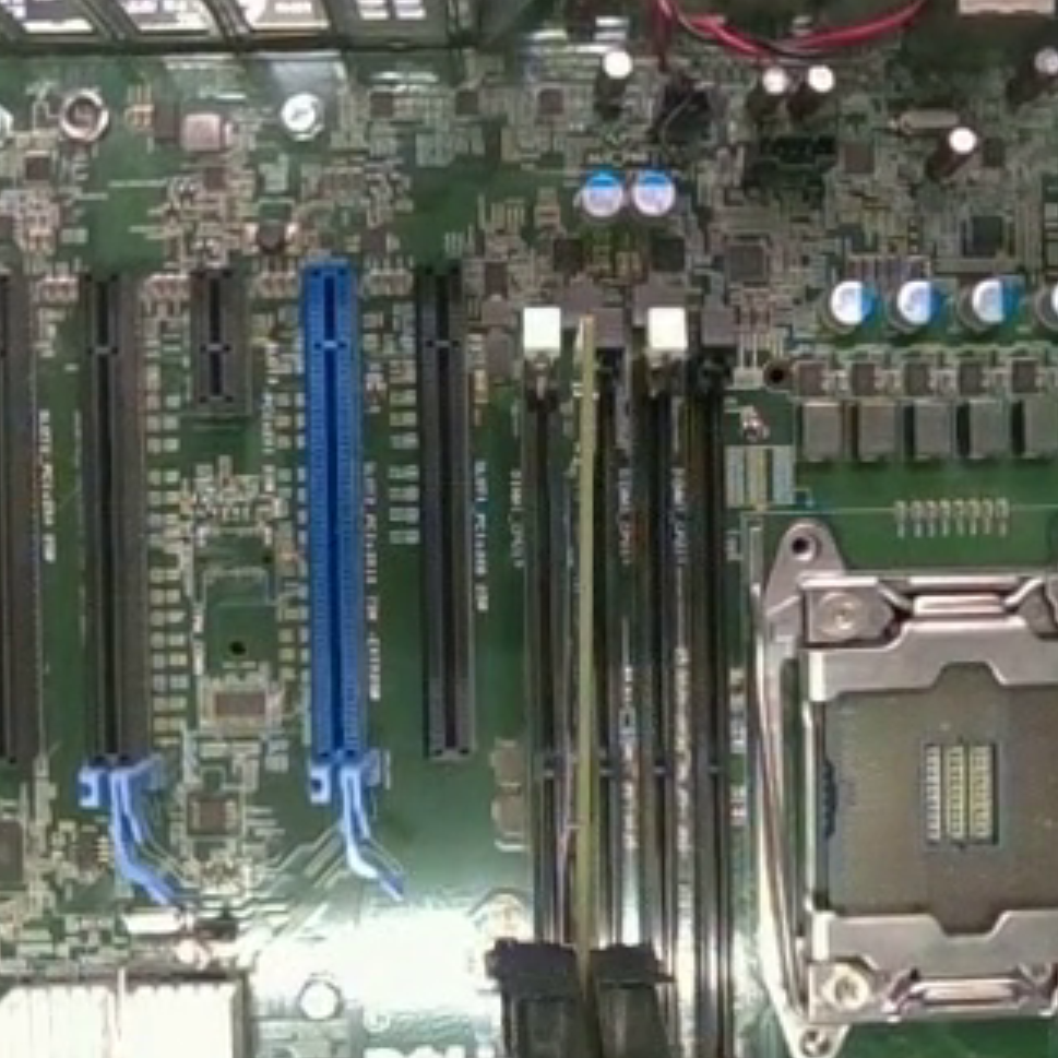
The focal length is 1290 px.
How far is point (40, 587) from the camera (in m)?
0.243
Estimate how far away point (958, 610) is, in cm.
24.2
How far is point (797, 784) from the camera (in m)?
0.244
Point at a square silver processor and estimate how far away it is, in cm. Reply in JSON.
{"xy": [967, 853], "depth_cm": 24.4}
